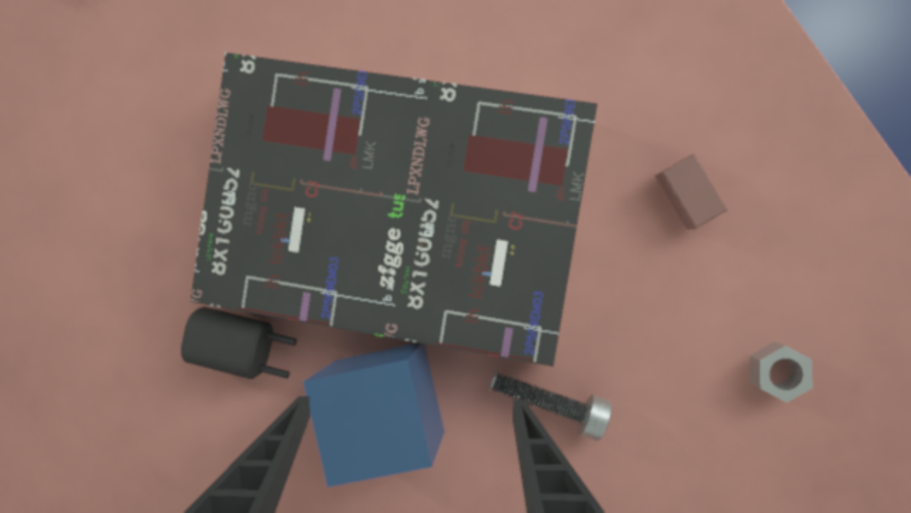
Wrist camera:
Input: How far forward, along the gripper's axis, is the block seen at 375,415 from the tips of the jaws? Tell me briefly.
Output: Estimated 9.5 cm.
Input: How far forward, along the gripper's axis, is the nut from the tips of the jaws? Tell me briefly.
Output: Estimated 12.1 cm.
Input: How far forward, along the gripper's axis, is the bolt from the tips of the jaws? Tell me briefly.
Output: Estimated 11.8 cm.
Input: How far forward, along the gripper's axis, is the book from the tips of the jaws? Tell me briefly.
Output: Estimated 14.4 cm.
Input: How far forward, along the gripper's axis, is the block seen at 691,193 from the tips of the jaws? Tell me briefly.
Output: Estimated 14.6 cm.
